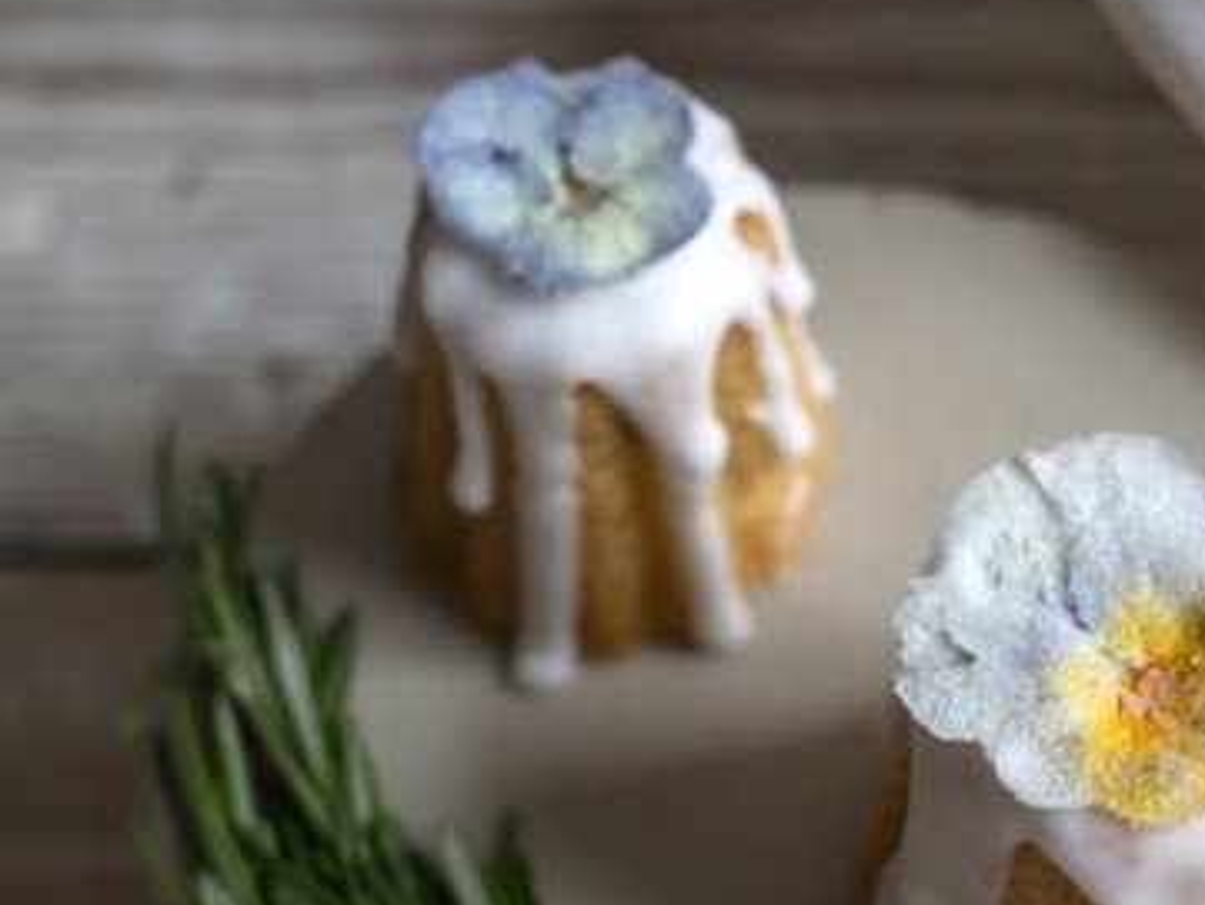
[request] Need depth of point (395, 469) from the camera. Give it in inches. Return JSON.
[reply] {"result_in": 22.5}
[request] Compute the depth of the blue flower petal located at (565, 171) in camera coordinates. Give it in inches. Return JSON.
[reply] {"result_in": 20.8}
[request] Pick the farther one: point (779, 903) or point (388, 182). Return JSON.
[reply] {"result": "point (388, 182)"}
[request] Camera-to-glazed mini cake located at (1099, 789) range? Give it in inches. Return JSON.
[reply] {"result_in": 19.2}
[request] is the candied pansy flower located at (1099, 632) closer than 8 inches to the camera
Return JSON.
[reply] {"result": false}
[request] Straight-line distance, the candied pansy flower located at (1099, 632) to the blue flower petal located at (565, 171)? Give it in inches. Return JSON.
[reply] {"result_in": 3.2}
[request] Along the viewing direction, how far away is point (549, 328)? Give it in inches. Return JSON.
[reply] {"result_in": 20.5}
